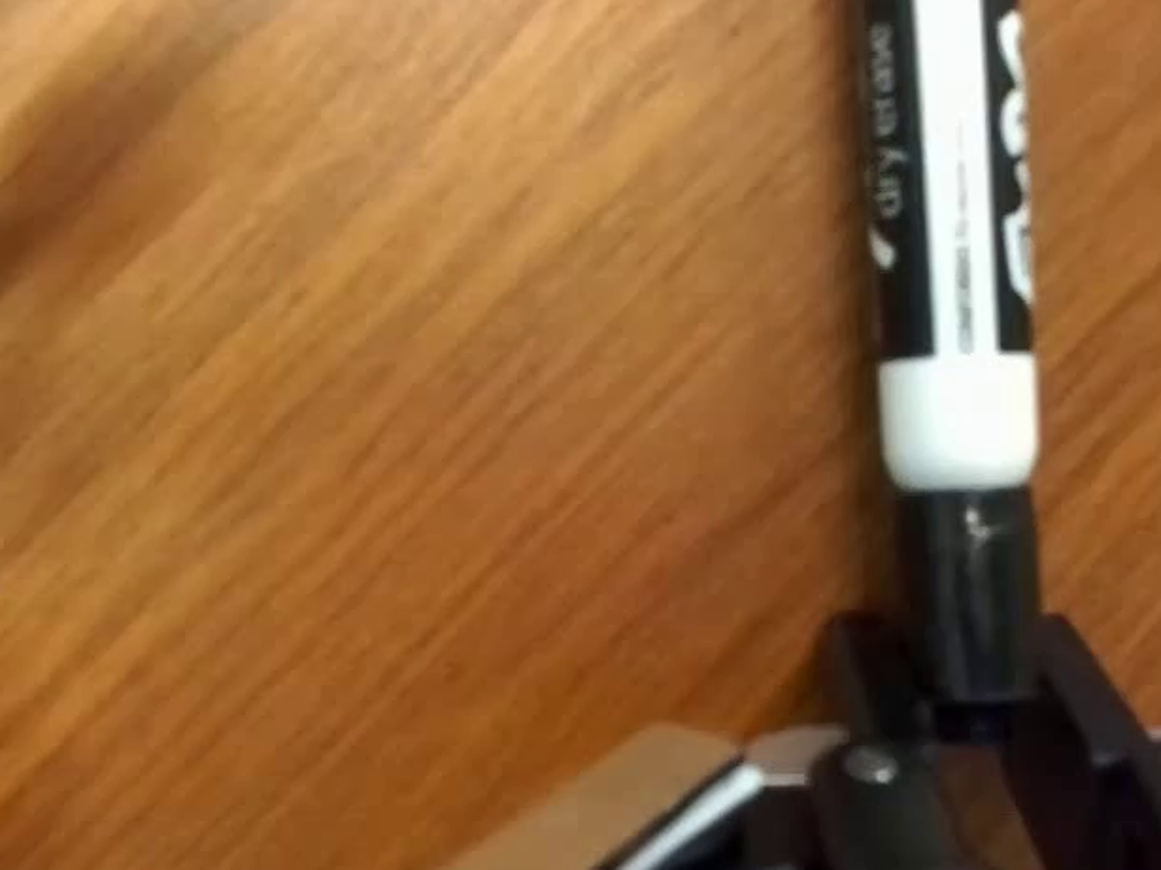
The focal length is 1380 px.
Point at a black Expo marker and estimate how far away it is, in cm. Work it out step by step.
Position in the image: (976, 574)
Endpoints: (877, 288), (1029, 282)
Size in the image = sqrt((1029 - 877)^2 + (288 - 282)^2) = 152 px
True size ≈ 1.7 cm
Distance from the camera = focal length * true size / size in the image = 1380 * 1.7 / 152 = 15.4 cm
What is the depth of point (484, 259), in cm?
16.1
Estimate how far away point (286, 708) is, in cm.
16.4
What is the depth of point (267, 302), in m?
0.157
